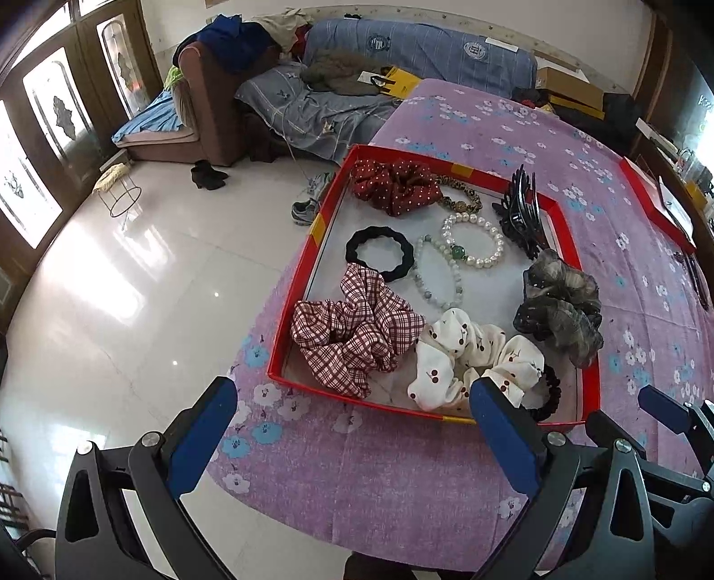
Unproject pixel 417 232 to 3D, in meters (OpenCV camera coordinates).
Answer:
(0.057, -0.054, 0.252)

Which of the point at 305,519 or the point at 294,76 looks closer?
the point at 305,519

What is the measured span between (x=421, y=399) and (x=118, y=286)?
174.8cm

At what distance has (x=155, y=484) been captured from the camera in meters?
0.041

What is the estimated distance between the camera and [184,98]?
42.82 inches

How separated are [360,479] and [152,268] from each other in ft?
5.135

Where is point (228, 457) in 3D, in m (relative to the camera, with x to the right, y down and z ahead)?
(-0.092, 0.119, 0.156)

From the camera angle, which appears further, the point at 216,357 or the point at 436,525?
the point at 216,357

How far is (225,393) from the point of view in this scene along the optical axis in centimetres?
9.5

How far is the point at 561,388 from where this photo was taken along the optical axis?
18.2 centimetres

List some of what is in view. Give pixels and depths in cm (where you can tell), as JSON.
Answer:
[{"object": "jade bead bracelet", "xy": [439, 272]}, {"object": "pearl bracelet", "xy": [473, 239]}, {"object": "white cherry scrunchie", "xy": [464, 358], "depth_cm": 17.8}, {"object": "grey scrunchie", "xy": [561, 308], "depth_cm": 15.4}, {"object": "red tray", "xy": [297, 304], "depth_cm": 18.5}]

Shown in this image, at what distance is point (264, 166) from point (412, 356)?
5.709 ft

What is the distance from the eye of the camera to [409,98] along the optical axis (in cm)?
46.4

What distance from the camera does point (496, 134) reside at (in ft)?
1.329

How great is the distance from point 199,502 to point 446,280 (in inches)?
44.13

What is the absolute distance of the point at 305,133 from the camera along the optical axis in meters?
1.246

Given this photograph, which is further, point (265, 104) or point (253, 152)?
point (253, 152)

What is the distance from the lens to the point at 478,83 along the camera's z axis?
1.123 m
